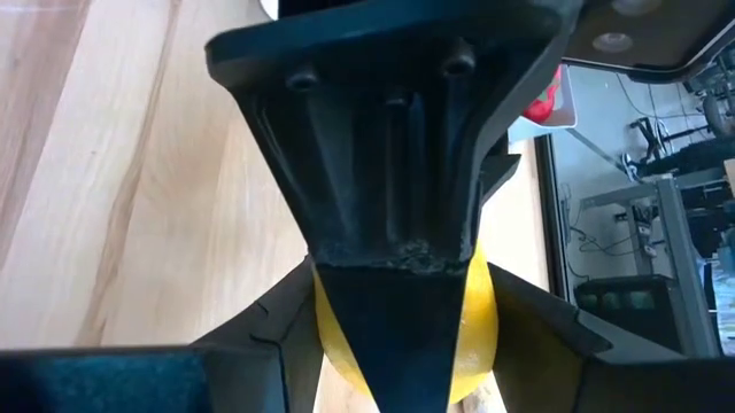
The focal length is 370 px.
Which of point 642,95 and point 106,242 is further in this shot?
point 642,95

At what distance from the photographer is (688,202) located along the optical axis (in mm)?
2430

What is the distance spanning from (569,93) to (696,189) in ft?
8.435

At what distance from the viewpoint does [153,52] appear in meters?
0.248

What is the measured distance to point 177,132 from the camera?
0.809 feet

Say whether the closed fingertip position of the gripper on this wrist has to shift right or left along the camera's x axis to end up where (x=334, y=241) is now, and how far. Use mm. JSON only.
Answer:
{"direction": "left", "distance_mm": 17}

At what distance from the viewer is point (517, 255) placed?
468 mm

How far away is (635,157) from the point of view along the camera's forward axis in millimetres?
3581

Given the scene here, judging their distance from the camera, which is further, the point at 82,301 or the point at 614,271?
the point at 614,271

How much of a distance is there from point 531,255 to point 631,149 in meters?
3.893

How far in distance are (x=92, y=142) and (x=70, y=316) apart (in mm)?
98

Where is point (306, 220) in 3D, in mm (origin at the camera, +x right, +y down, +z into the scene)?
(-12, 3, 70)

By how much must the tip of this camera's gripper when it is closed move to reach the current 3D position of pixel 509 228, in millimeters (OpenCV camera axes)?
(166, 8, 361)

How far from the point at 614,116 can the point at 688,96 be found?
1.143 metres

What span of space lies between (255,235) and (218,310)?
0.055 metres

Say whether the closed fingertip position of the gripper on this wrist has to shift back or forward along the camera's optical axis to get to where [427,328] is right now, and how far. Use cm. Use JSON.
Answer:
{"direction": "back", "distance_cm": 3.8}

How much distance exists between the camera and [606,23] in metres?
0.105

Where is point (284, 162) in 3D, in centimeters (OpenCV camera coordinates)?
(-1.5, -0.8, 6.7)

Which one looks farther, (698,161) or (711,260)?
(711,260)

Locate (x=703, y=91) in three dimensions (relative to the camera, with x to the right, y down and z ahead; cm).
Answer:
(334.6, -116.8, 369.8)

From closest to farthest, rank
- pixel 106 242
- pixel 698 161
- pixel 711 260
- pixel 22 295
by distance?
pixel 22 295
pixel 106 242
pixel 698 161
pixel 711 260

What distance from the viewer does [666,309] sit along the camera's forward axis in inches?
77.40

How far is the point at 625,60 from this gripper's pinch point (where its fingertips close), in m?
0.096

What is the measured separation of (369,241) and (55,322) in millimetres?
208

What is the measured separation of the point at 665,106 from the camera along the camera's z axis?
12.688 ft

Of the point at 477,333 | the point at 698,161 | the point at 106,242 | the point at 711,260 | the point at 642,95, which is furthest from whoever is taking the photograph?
the point at 642,95

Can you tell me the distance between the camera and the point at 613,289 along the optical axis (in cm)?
217.5
